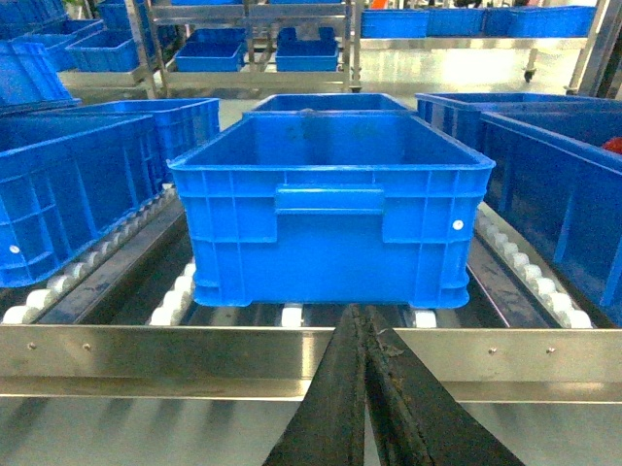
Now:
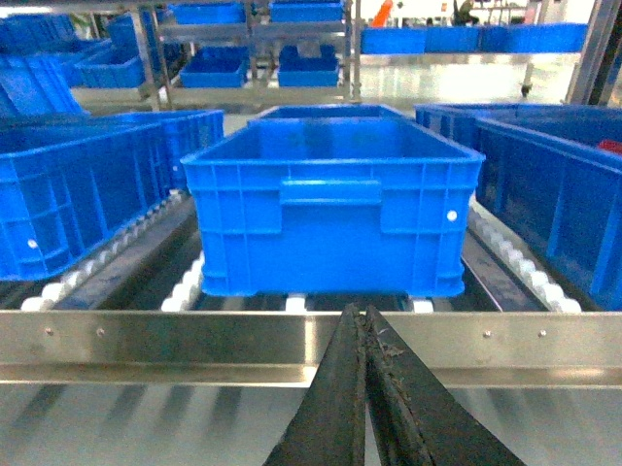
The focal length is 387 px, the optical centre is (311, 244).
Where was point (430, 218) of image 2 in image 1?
[434, 228]
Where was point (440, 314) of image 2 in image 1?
[444, 329]
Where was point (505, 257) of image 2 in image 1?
[510, 261]
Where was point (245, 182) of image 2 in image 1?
[238, 188]
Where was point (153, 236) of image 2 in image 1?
[144, 236]
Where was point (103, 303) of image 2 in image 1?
[89, 314]
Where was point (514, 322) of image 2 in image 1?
[521, 339]
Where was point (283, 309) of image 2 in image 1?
[278, 323]
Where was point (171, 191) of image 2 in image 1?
[164, 185]
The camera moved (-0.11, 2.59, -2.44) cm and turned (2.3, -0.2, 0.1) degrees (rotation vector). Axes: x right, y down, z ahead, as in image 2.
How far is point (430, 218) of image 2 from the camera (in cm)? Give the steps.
In image 1: (434, 228)
Lens distortion: small
Without the rotation = (434, 228) rotated by (-2.3, 0.2, -0.1) degrees = (435, 243)
Disparity in y = 243 - 218 = 25 px
Pixels from centre = 243 - 244 = -1 px
Depth = (focal length × move down - pixels from centre × move ahead) / disparity = (387 × 2.59 - (-1) × (-2.44)) / 25 = (1002.33 - 2.44) / 25 = 999.89 / 25 = 40.0 cm
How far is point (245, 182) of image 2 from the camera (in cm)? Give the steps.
In image 1: (238, 188)
Lens distortion: small
Without the rotation = (238, 188) rotated by (-2.3, 0.2, -0.1) degrees = (240, 204)
Disparity in y = 204 - 182 = 22 px
Pixels from centre = 204 - 244 = -40 px
Depth = (focal length × move down - pixels from centre × move ahead) / disparity = (387 × 2.59 - (-40) × (-2.44)) / 22 = (1002.33 - 97.6) / 22 = 904.73 / 22 = 41.1 cm
